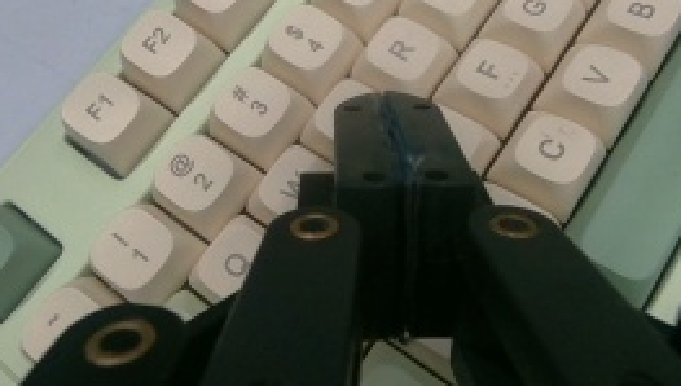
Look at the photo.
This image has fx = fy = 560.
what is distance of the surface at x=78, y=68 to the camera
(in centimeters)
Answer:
Roughly 17.8 centimeters from the viewpoint.
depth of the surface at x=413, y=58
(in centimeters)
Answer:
11.9 centimeters from the camera.
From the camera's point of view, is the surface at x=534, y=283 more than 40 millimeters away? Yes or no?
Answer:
Yes
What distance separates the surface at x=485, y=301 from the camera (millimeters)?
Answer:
About 72 millimeters from the camera.
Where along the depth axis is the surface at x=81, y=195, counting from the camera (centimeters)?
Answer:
Approximately 12.4 centimeters.
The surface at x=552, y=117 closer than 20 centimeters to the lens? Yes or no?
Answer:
Yes
